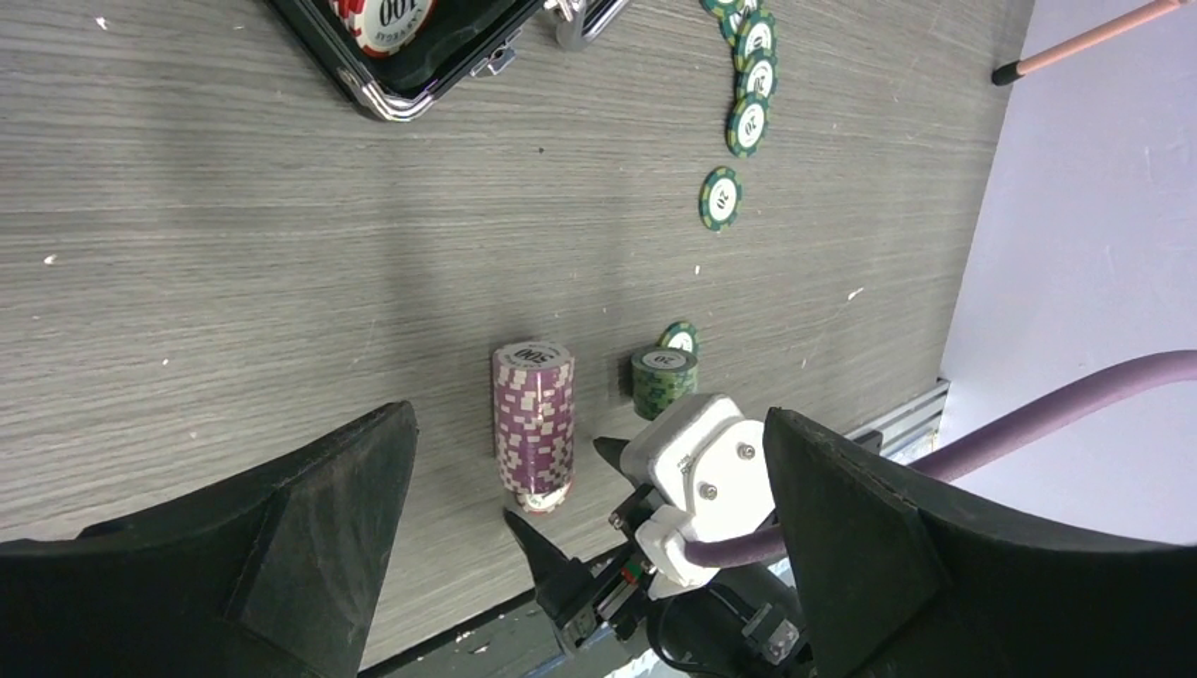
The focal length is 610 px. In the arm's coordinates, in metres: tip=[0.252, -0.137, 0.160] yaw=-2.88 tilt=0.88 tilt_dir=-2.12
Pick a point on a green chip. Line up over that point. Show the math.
Green chip: pixel (720, 197)
Spot straight below the gripper: (356, 302)
Offset right in the picture ≈ 0.233 m
Offset up in the picture ≈ 0.031 m
Picture right, in the arm's axes = (cos(yaw), sin(yaw)) = (cos(-2.88), sin(-2.88)) = (-0.966, -0.259)
Picture up, in the arm's axes = (-sin(yaw), cos(yaw)) = (0.259, -0.966)
Move = offset right × picture right + offset up × picture up = 0.233 × (-0.966, -0.259) + 0.031 × (0.259, -0.966) = (-0.217, -0.090) m
Goal = tip + move = (0.252, -0.137) + (-0.217, -0.090) = (0.035, -0.227) m
Distance to move = √((-0.217)² + (-0.090)²) = 0.235 m
Lined up already (within 0.02 m)? 0.235 ≥ 0.02, so no
